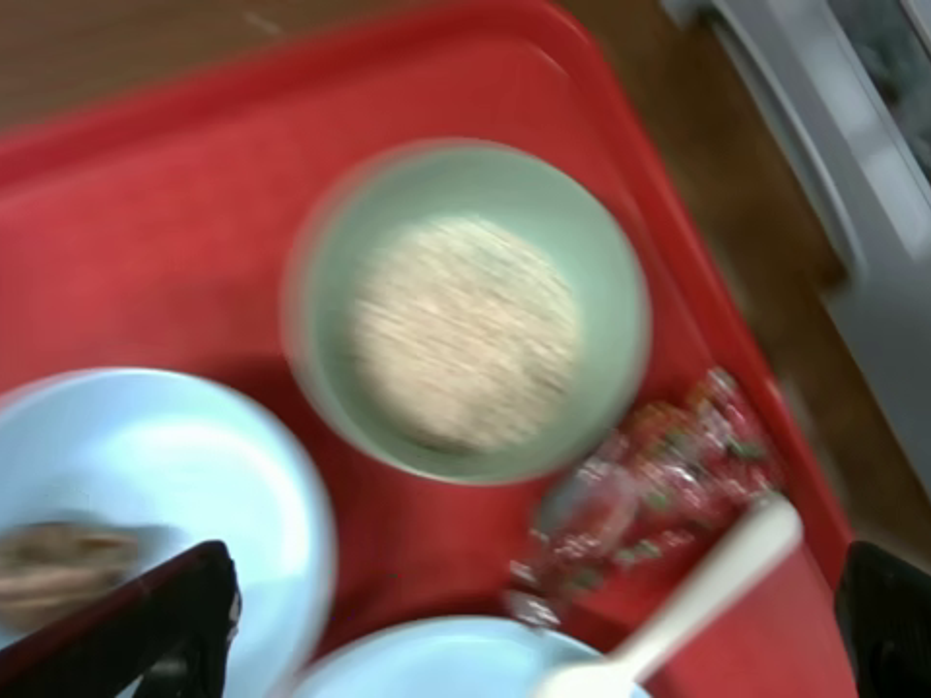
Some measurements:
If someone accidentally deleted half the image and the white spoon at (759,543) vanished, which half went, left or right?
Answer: right
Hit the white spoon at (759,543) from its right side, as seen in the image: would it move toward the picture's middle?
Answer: yes
